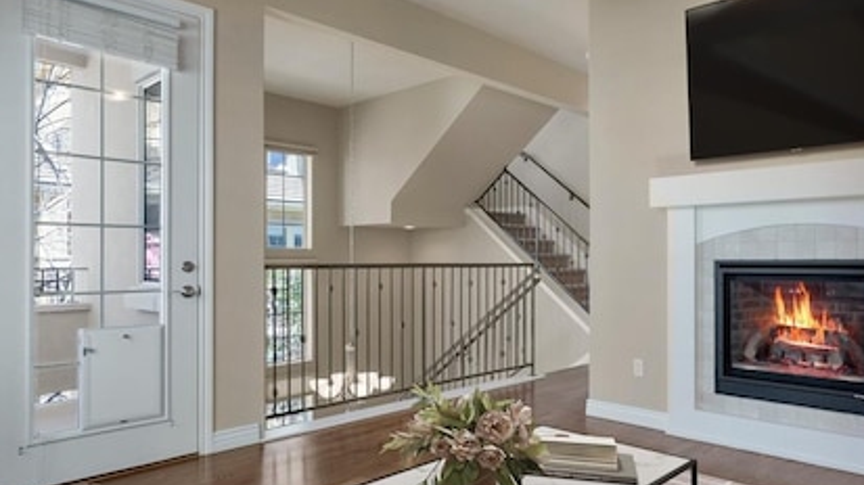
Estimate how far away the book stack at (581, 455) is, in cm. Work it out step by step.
Edge pixels: (540, 453), (635, 463)
Actual size ≈ 31.9 cm
Size in the image = √((635 - 540)² + (463 - 453)²) = 96 px
Focal length ≈ 620 px
Distance from the camera = focal length × actual size / size in the image = 620 × 31.9 / 96 = 206.0 cm
